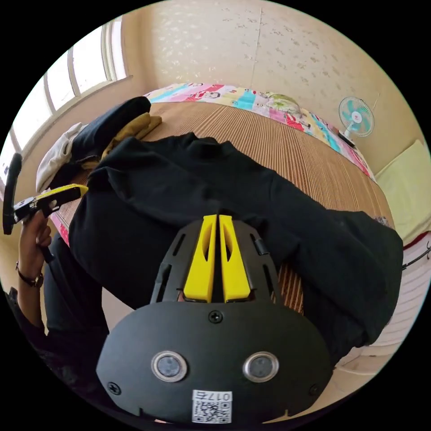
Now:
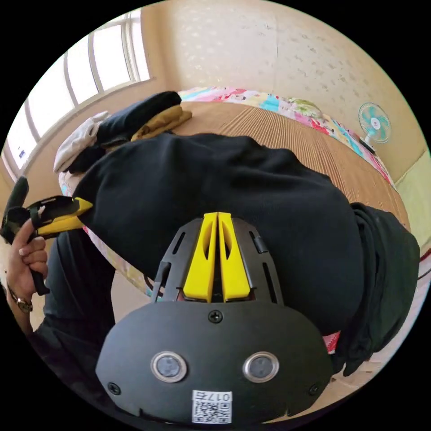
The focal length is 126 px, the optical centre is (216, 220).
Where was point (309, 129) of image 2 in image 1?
[283, 127]
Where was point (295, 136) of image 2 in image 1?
[267, 135]
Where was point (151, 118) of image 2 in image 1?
[119, 130]
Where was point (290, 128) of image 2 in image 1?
[263, 127]
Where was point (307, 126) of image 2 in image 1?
[281, 123]
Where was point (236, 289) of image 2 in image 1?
on the gripper
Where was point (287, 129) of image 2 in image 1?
[259, 127]
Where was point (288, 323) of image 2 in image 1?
on the gripper
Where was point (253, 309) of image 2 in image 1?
on the gripper
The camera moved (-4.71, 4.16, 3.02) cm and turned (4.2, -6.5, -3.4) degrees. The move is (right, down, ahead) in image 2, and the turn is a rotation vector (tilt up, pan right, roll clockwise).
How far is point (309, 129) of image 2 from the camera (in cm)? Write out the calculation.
In image 1: (283, 127)
Lens distortion: too large to triangulate
Estimated depth ≈ 39.7 cm
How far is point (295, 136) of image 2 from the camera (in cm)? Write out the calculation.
In image 1: (267, 135)
Lens distortion: too large to triangulate
Estimated depth ≈ 34.1 cm
